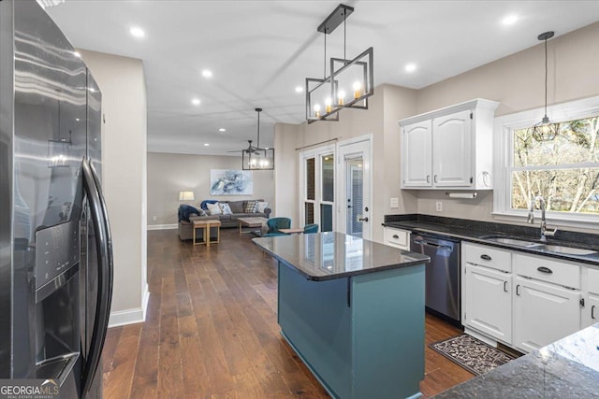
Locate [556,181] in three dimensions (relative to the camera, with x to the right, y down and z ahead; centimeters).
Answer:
(244, -17, 272)

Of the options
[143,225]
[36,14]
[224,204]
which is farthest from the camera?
[224,204]

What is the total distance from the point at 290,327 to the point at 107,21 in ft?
9.85

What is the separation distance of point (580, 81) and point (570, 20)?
510 millimetres

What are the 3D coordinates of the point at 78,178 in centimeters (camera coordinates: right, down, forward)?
(-64, -6, 83)

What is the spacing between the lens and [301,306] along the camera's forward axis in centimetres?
228

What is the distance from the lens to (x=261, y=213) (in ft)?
32.3

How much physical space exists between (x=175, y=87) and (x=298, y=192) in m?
3.19

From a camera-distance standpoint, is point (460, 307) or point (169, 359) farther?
point (460, 307)

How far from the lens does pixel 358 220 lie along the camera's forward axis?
170 inches

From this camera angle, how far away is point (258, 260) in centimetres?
559

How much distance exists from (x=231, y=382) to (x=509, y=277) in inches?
92.9

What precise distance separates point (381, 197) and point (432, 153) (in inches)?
32.8

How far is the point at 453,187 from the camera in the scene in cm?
316

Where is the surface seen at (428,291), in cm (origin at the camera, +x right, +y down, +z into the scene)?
(140, 100, 312)

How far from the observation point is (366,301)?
1.70 m

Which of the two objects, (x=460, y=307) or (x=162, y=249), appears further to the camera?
(x=162, y=249)

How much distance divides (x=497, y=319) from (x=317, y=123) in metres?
4.11

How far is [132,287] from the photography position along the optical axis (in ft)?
9.84

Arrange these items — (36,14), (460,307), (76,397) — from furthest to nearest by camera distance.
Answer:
(460,307) > (76,397) > (36,14)

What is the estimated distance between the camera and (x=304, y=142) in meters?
6.00

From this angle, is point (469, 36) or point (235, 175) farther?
point (235, 175)

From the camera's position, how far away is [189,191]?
10062 mm
